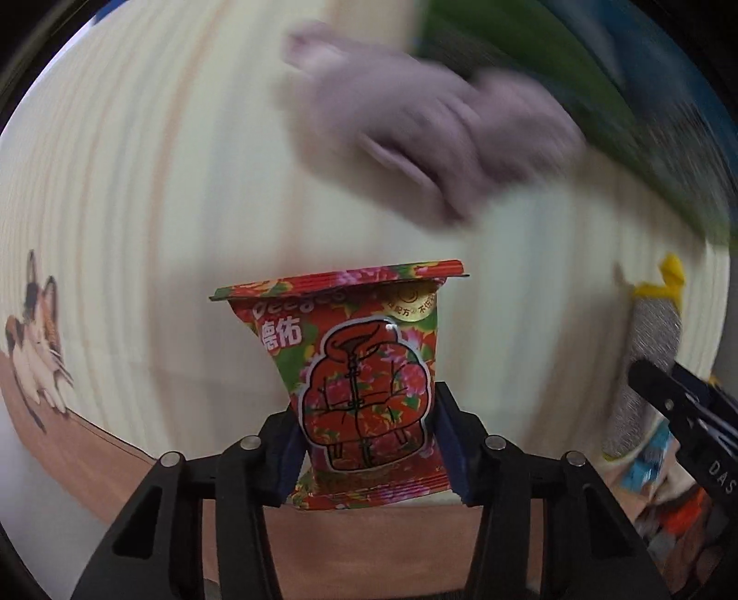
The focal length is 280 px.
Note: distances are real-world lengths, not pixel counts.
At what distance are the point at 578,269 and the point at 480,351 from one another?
62 mm

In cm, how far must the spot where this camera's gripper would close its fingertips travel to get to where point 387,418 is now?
3.9

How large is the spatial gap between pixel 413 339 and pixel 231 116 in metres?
0.12

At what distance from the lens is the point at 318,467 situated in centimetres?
9.1

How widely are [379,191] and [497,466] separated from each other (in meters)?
0.10

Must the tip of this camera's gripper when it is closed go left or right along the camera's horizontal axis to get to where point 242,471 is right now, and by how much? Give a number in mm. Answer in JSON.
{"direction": "left", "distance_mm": 33}

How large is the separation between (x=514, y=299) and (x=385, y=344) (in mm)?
61

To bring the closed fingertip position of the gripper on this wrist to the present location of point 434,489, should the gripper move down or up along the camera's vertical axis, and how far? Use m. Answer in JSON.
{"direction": "down", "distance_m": 0.035}

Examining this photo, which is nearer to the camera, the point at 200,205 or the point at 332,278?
the point at 332,278

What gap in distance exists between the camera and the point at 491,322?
4.34 inches

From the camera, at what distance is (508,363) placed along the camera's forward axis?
0.379 ft

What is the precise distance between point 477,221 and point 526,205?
2.5cm

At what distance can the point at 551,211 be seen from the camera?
0.10 metres

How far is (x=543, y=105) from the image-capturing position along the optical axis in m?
0.08

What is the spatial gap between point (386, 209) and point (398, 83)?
54mm

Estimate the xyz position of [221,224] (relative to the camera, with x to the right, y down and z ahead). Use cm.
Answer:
(-6.1, -3.6, 10.1)

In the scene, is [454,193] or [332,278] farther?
[454,193]

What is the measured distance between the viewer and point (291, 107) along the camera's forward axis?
0.295 feet

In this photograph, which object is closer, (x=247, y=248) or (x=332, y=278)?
(x=332, y=278)

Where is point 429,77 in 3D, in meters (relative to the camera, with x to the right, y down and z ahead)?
(0.024, -0.095, 0.083)

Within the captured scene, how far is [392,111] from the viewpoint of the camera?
0.288ft

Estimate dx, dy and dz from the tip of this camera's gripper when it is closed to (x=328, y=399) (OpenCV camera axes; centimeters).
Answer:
(-1.3, -0.7, -4.2)

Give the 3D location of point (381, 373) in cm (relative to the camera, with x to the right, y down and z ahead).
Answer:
(0.4, 1.9, 9.0)

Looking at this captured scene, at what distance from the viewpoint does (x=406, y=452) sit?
0.10m

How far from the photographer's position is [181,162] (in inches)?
3.67
